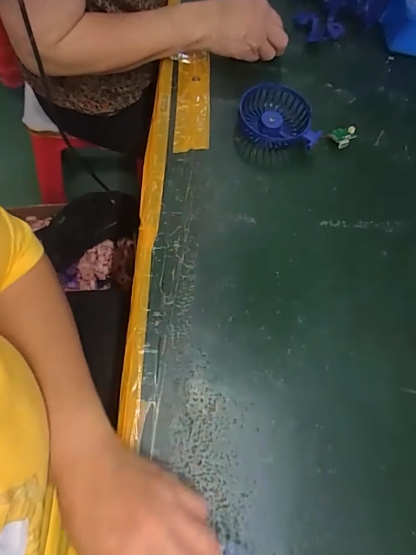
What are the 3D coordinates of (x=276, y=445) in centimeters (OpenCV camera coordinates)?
(5.7, 14.2, 36.6)

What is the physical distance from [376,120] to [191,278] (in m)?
0.33

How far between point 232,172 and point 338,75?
23.0cm

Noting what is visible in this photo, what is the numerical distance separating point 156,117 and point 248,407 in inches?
13.63

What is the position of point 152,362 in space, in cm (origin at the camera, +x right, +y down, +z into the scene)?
(-5.5, 7.7, 37.2)

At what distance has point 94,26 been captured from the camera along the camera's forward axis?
0.40 m

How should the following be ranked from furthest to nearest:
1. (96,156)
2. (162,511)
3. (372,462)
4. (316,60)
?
(96,156) > (316,60) > (372,462) > (162,511)

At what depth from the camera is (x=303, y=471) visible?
14.21 inches

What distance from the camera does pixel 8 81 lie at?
1127 mm

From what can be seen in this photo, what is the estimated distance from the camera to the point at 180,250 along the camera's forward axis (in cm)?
41.0

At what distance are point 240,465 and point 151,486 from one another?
0.303 feet

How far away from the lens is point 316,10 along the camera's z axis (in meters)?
0.54

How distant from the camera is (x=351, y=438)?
0.38 m

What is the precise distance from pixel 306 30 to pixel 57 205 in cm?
62.9

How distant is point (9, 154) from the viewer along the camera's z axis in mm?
1155

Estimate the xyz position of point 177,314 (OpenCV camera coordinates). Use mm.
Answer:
(-33, 34, 389)

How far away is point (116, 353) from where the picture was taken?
0.52 metres

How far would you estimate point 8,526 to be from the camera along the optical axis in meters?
0.24

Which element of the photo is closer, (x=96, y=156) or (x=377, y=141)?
(x=377, y=141)

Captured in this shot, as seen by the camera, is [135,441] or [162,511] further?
[135,441]

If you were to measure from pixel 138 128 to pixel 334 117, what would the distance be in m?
0.31

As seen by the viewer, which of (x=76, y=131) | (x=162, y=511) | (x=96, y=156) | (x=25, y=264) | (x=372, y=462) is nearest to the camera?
(x=162, y=511)
